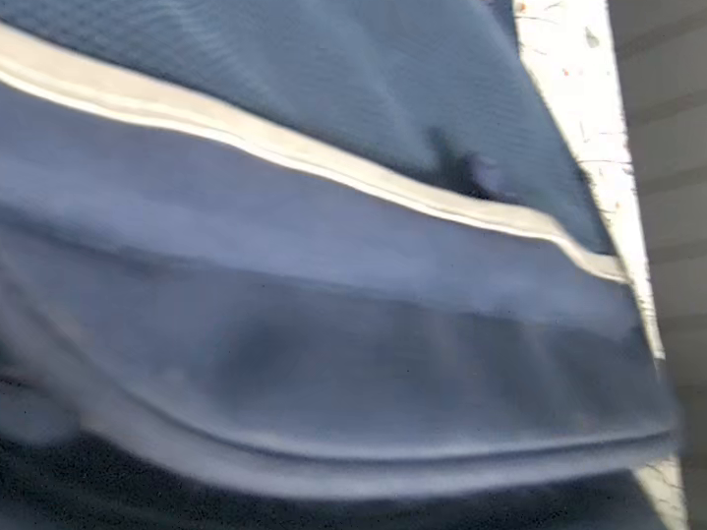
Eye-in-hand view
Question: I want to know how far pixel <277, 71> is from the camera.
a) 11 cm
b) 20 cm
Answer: a

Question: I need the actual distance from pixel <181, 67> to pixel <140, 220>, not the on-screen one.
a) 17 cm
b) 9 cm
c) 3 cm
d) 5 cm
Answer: c

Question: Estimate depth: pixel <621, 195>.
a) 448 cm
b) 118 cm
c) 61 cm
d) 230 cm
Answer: c

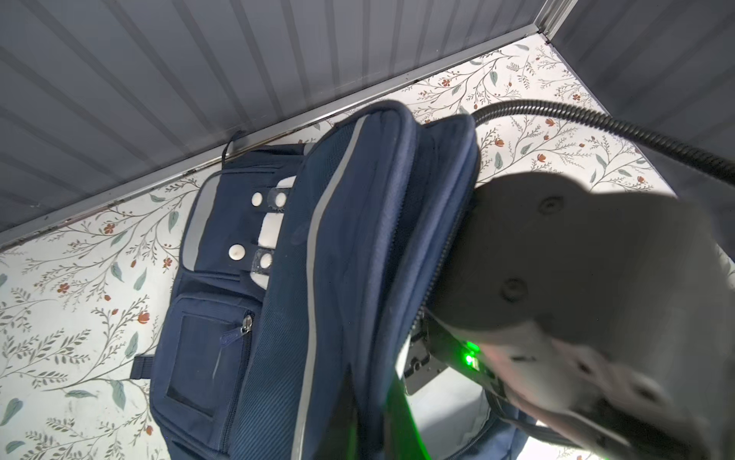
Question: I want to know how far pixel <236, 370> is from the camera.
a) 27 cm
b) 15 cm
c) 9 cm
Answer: a

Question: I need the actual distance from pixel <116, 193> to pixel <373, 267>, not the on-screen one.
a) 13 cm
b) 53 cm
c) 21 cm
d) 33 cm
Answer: b

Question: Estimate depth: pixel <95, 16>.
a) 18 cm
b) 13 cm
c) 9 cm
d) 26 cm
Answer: d

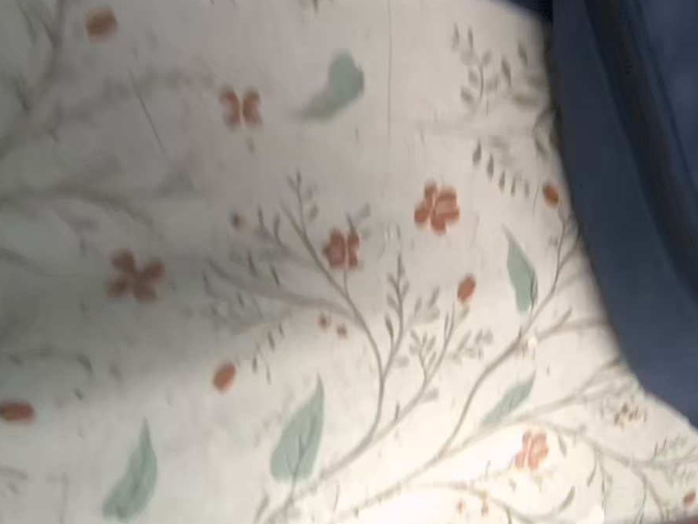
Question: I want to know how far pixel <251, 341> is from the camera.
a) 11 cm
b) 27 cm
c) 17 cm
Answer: c

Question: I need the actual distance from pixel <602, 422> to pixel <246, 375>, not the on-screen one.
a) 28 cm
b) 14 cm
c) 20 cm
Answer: b

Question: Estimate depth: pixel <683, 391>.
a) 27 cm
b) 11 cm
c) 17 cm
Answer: c

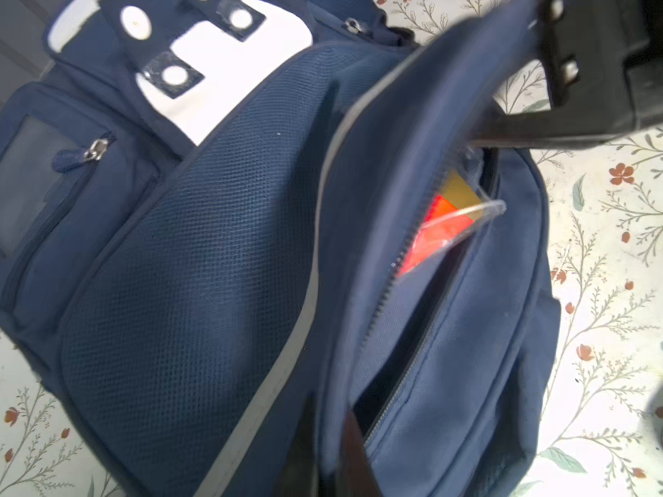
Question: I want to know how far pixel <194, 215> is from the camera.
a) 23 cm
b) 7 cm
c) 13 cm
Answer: c

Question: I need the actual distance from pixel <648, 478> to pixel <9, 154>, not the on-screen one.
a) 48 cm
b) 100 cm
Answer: a

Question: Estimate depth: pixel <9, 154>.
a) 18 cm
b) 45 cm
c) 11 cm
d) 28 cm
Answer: a

